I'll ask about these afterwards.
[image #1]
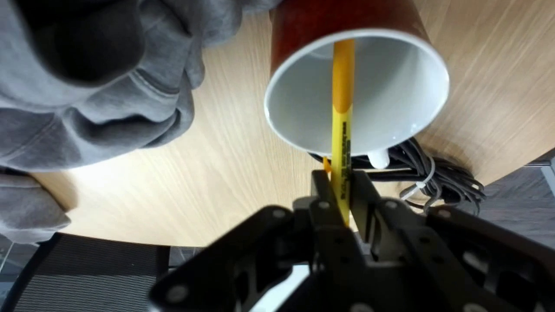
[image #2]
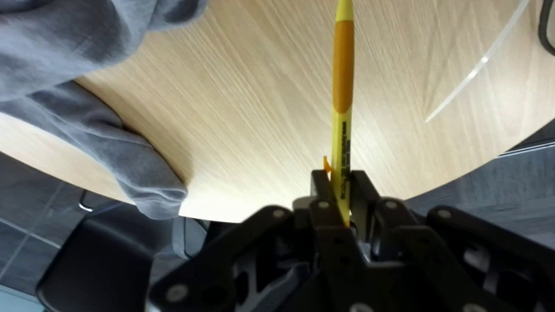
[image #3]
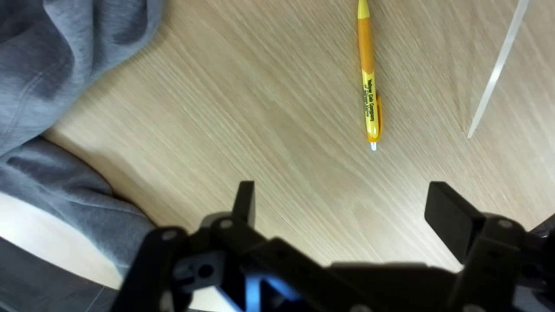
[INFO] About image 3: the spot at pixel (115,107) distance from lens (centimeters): 34.9
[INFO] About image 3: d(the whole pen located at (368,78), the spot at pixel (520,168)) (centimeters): 17.9
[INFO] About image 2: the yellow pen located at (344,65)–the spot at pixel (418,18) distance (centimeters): 21.1
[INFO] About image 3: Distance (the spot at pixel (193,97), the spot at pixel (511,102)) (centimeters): 29.5
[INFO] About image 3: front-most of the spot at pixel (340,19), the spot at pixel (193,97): spot at pixel (340,19)
